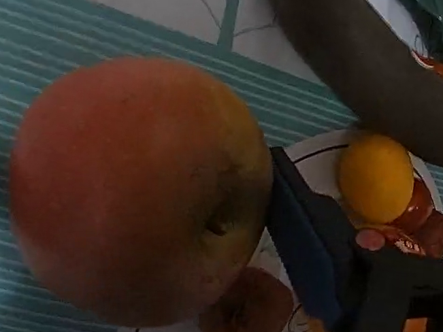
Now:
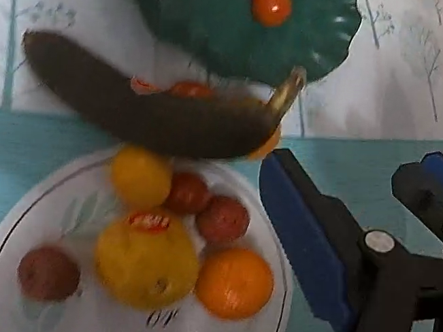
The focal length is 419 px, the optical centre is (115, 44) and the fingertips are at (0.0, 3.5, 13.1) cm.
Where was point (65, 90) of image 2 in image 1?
[330, 41]
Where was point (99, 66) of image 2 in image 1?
[374, 17]
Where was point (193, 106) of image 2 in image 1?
out of view
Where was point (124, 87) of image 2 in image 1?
[402, 55]
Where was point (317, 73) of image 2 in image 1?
out of view
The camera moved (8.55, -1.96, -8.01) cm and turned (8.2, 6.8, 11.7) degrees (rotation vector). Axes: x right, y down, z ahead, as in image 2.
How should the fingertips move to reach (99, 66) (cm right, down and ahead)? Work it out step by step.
In image 1: (374, 17)
Lens distortion: too large to triangulate
Depth by eye ~ 22.2 cm
Right of the camera = (x - centre x) * depth / focal length = (99 - 115) * 22.2 / 419 = -0.8 cm
Down from the camera = (y - centre y) * depth / focal length = (66 - 44) * 22.2 / 419 = 1.2 cm
Offset = (right, down, depth) - fingertips = (-0.8, 1.2, 22.2) - (0.0, 3.5, 13.1) = (-0.8, -2.3, 9.1) cm
Between the fingers? no
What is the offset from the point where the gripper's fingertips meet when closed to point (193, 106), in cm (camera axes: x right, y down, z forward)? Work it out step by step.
In image 1: out of view, so can't triangulate
Depth by eye ~ 21.0 cm
Right of the camera = (x - centre x) * depth / focal length = (193 - 115) * 21.0 / 419 = 3.9 cm
Down from the camera = (y - centre y) * depth / focal length = (106 - 44) * 21.0 / 419 = 3.1 cm
Offset = (right, down, depth) - fingertips = (3.9, 3.1, 21.0) - (0.0, 3.5, 13.1) = (3.9, -0.4, 7.9) cm
Between the fingers? no
